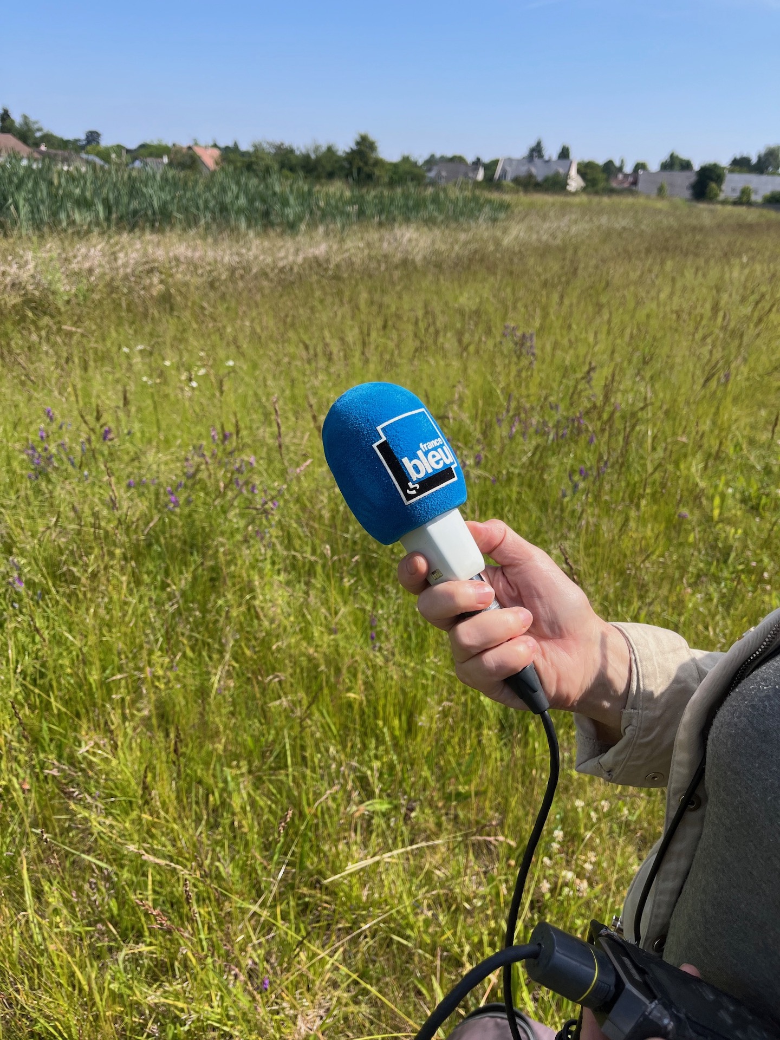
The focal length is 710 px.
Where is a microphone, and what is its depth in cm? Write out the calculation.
Pixel: (410, 489)
Edges: (348, 392), (544, 710)
Size in the image = √((544 − 348)² + (710 − 392)²) = 374 px
Actual size ≈ 23.5 cm
Depth = focal length × actual size ÷ size in the image = 710 × 23.5 ÷ 374 = 44.6 cm
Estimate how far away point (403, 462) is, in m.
0.436
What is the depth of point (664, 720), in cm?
50.8
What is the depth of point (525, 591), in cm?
56.2
